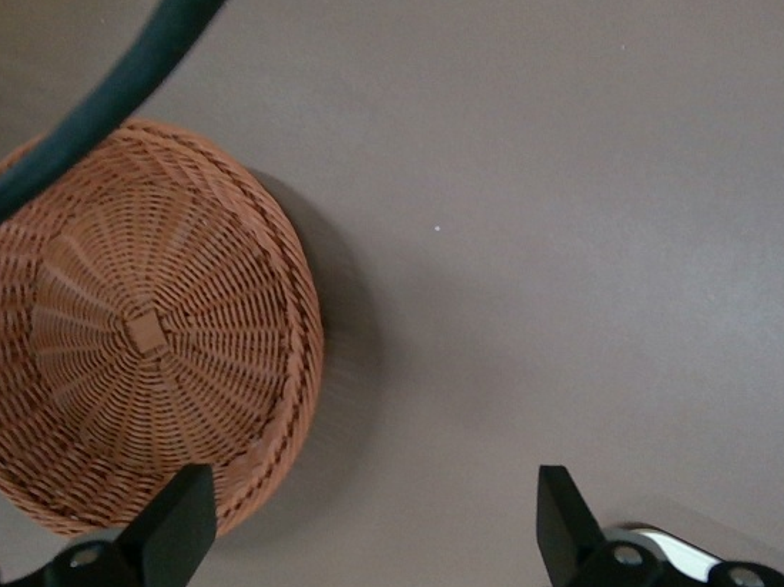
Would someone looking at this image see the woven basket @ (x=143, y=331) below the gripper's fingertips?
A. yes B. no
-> B
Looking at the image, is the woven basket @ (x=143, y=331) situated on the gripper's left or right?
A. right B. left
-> B
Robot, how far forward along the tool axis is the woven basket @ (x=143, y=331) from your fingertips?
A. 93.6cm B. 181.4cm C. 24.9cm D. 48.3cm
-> C
